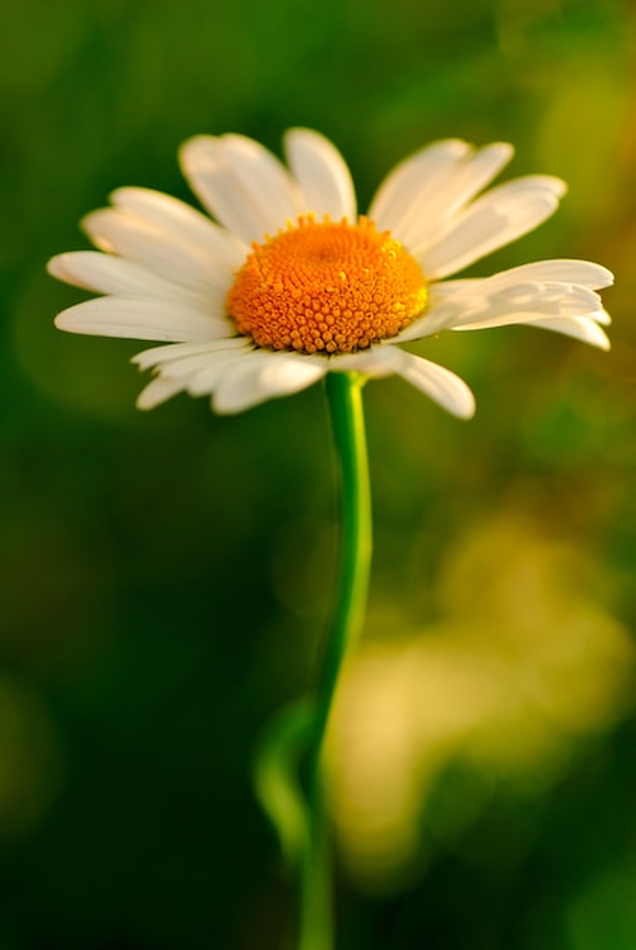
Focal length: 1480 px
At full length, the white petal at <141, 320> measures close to 1.5 centimetres.
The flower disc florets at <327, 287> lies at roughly 12.5 centimetres from the camera.
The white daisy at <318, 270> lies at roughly 12.8 centimetres from the camera.
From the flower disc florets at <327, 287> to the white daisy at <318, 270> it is 0.3 centimetres.
